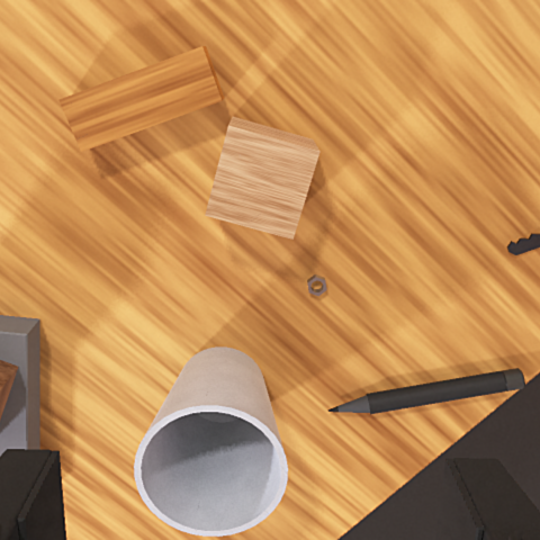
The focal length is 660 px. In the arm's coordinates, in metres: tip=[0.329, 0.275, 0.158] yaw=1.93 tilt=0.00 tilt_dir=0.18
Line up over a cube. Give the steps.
Cube: at (262, 178)
Spot straight below the gripper: (258, 213)
Error right in the picture ≈ 0.002 m
Error up in the picture ≈ 0.026 m
Picture right, in the arm's axes = (cos(yaw), sin(yaw)) = (cos(1.93), sin(1.93)) = (-0.352, 0.936)
Picture up, in the arm's axes = (-sin(yaw), cos(yaw)) = (-0.936, -0.352)
Move = error right × picture right + error up × picture up = 0.002 × (-0.352, 0.936) + 0.026 × (-0.936, -0.352) = (-0.025, -0.007) m
New position = tip + move = (0.329, 0.275) + (-0.025, -0.007) = (0.304, 0.268) m
Distance to move = √((-0.025)² + (-0.007)²) = 0.026 m
Lined up to begin with (within 0.02 m)? 0.026 ≥ 0.02, so no
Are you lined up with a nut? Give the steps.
Nut: at (316, 279)
Spot straight below the gripper: (258, 213)
Error right in the picture ≈ 0.032 m
Error up in the picture ≈ -0.034 m
Picture right, in the arm's axes = (cos(yaw), sin(yaw)) = (cos(1.93), sin(1.93)) = (-0.352, 0.936)
Picture up, in the arm's axes = (-sin(yaw), cos(yaw)) = (-0.936, -0.352)
Move = error right × picture right + error up × picture up = 0.032 × (-0.352, 0.936) + (-0.034) × (-0.936, -0.352) = (0.021, 0.042) m
New position = tip + move = (0.329, 0.275) + (0.021, 0.042) = (0.350, 0.317) m
Distance to move = √(0.021² + 0.042²) = 0.047 m
Lined up (within 0.02 m)? 0.047 ≥ 0.02, so no
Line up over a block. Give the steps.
Block: at (142, 98)
Spot straight below the gripper: (258, 213)
Error right in the picture ≈ -0.055 m
Error up in the picture ≈ 0.058 m
Picture right, in the arm's axes = (cos(yaw), sin(yaw)) = (cos(1.93), sin(1.93)) = (-0.352, 0.936)
Picture up, in the arm's axes = (-sin(yaw), cos(yaw)) = (-0.936, -0.352)
Move = error right × picture right + error up × picture up = -0.055 × (-0.352, 0.936) + 0.058 × (-0.936, -0.352) = (-0.035, -0.072) m
New position = tip + move = (0.329, 0.275) + (-0.035, -0.072) = (0.294, 0.203) m
Distance to move = √((-0.035)² + (-0.072)²) = 0.080 m
Lined up to begin with (within 0.02 m)? 0.080 ≥ 0.02, so no
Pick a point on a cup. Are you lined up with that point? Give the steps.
Cup: at (214, 450)
Spot straight below the gripper: (258, 213)
Error right in the picture ≈ -0.021 m
Error up in the picture ≈ -0.125 m
Picture right, in the arm's axes = (cos(yaw), sin(yaw)) = (cos(1.93), sin(1.93)) = (-0.352, 0.936)
Picture up, in the arm's axes = (-sin(yaw), cos(yaw)) = (-0.936, -0.352)
Move = error right × picture right + error up × picture up = -0.021 × (-0.352, 0.936) + (-0.125) × (-0.936, -0.352) = (0.124, 0.024) m
New position = tip + move = (0.329, 0.275) + (0.124, 0.024) = (0.453, 0.299) m
Distance to move = √(0.124² + 0.024²) = 0.126 m
Lined up (within 0.02 m)? 0.126 ≥ 0.02, so no
